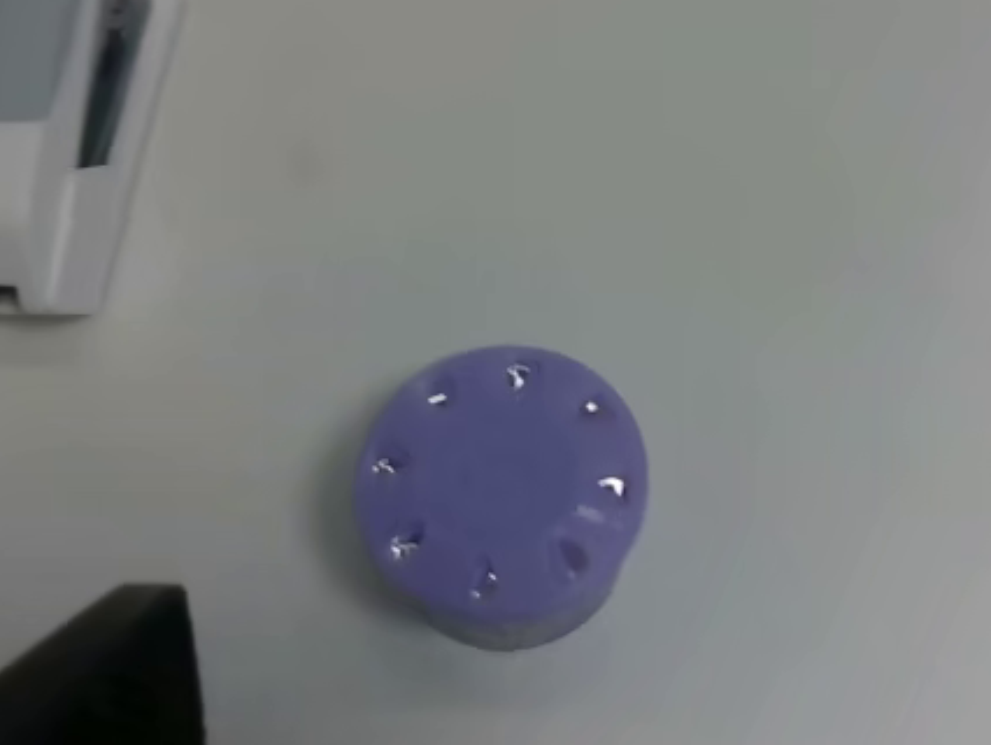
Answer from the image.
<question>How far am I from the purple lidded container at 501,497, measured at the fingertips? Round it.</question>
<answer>24 centimetres</answer>
